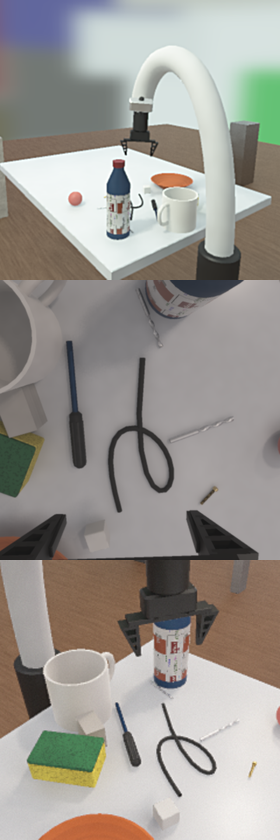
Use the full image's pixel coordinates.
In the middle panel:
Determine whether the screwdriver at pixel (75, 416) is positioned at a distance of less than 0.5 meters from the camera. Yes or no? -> yes
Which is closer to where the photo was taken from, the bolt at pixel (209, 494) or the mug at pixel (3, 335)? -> The mug, I think.
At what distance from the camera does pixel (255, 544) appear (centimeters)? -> Maybe 35.0 centimeters.
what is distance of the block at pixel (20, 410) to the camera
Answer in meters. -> Estimated at 0.260 meters.
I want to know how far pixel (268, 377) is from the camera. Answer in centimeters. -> 30.3 centimeters, roughly.
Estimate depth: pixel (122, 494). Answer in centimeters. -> 32.5 centimeters or so.
